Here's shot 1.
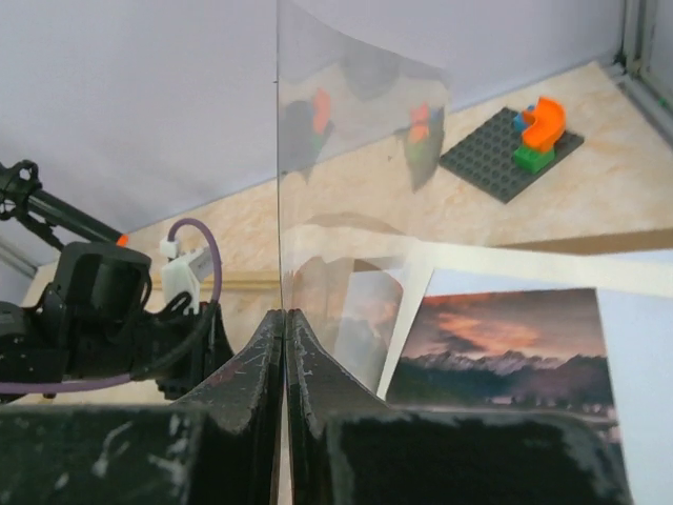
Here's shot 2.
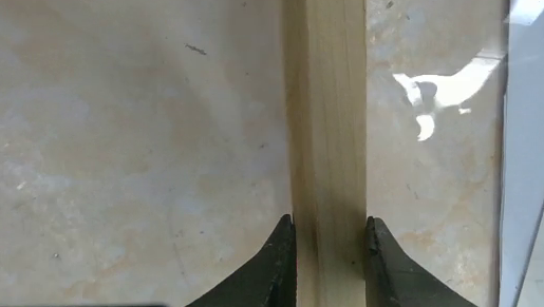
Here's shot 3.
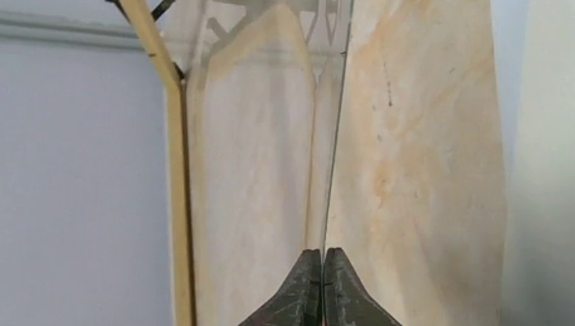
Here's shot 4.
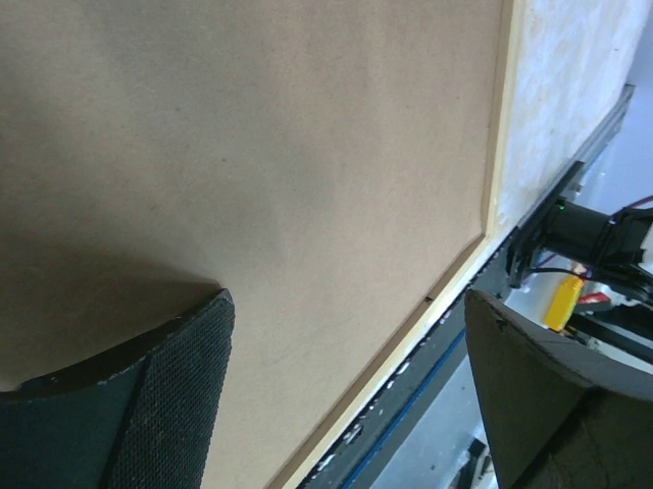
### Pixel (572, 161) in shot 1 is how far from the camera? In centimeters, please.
Somewhere near 58.0 cm.

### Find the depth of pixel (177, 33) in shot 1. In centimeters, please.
Pixel (177, 33) in shot 1 sits about 63.5 cm away.

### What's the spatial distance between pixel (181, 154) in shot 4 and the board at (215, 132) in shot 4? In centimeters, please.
Estimated: 1.3 cm.

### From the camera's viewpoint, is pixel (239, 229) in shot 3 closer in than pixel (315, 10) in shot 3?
No.

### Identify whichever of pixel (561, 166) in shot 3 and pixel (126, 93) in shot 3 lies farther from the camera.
Pixel (126, 93) in shot 3 lies farther out.

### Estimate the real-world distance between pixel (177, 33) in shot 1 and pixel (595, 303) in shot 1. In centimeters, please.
About 62.8 cm.

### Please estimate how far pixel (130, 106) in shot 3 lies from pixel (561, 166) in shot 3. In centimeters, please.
About 84.1 cm apart.

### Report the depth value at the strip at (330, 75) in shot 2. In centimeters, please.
Somewhere near 11.9 cm.

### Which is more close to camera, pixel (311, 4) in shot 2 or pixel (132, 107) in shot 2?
Pixel (311, 4) in shot 2 is the nearer one.

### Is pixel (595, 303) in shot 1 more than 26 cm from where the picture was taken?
Yes.

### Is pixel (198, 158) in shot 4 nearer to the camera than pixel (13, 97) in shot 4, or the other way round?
It looks like pixel (13, 97) in shot 4 is nearer.

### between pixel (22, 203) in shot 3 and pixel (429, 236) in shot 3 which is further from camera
That's pixel (22, 203) in shot 3.

